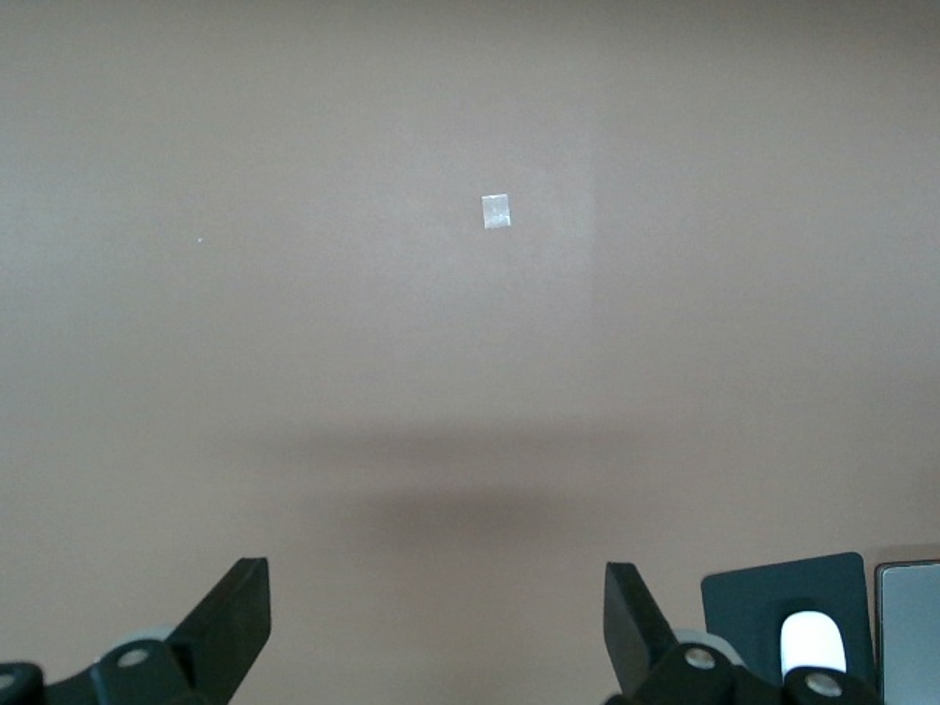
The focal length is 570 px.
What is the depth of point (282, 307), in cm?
54.0
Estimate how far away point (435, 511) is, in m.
0.56
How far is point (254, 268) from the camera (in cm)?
53.7
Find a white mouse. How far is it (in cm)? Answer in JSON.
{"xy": [811, 638], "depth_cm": 55.3}
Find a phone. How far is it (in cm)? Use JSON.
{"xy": [905, 586], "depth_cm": 55.2}
